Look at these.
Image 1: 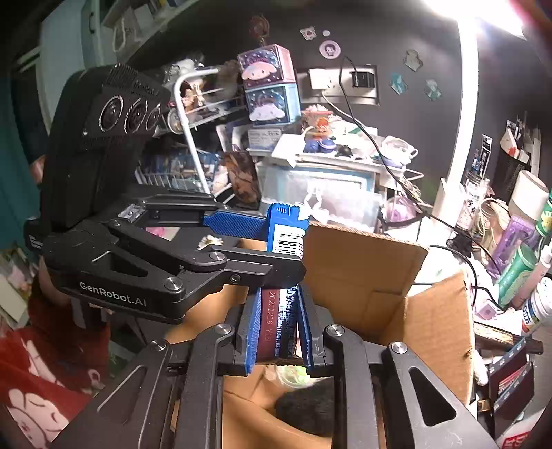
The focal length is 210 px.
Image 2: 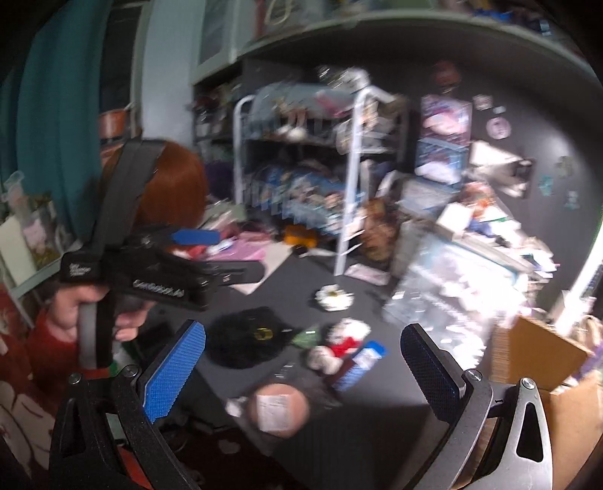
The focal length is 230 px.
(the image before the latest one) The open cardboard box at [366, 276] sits 0.191m from the camera.
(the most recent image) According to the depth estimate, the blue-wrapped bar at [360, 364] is 0.287m from the camera.
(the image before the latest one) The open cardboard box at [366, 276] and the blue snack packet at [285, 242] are 0.104m apart.
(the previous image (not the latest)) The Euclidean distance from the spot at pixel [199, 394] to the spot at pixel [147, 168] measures 0.747m.
